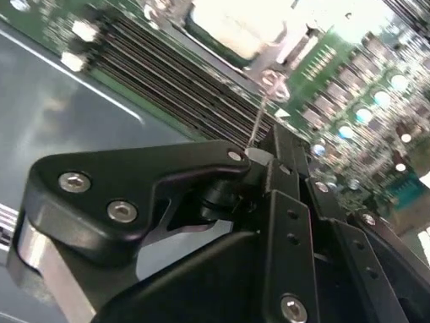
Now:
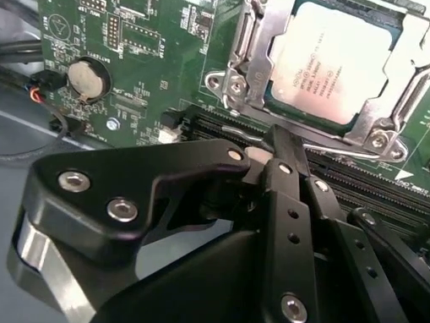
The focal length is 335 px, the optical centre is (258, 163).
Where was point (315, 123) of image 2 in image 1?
[222, 53]
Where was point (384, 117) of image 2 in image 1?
[277, 62]
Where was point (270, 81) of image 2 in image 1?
[192, 5]
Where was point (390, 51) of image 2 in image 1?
[292, 8]
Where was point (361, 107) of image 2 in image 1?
[262, 49]
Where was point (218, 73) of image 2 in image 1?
out of view
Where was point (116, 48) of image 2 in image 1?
out of view
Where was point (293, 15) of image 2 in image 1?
out of view
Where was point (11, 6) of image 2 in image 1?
out of view
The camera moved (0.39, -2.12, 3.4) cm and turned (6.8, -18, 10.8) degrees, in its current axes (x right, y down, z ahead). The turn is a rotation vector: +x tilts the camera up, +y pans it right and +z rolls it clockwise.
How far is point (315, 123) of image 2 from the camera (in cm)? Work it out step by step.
Match in image 1: (222, 53)
Lens distortion: small
Without the rotation = (222, 53) rotated by (-6.8, 18, -10.8) degrees = (311, 94)
Parallax in y = 94 - 123 = -29 px
Pixels from centre = 94 - 163 = -69 px
Depth = (focal length · move down - pixels from centre · move ahead) / parallax = (335 · (-2.12) - (-69) · 3.4) / (-29) = (-710.2 - (-234.6)) / (-29) = -475.6 / (-29) = 16.4 cm
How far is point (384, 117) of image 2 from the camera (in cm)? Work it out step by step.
Match in image 1: (277, 62)
Lens distortion: small
Without the rotation = (277, 62) rotated by (-6.8, 18, -10.8) degrees = (369, 87)
Parallax in y = 87 - 117 = -30 px
Pixels from centre = 87 - 163 = -76 px
Depth = (focal length · move down - pixels from centre · move ahead) / parallax = (335 · (-2.12) - (-76) · 3.4) / (-30) = (-710.2 - (-258.4)) / (-30) = -451.8 / (-30) = 15.1 cm
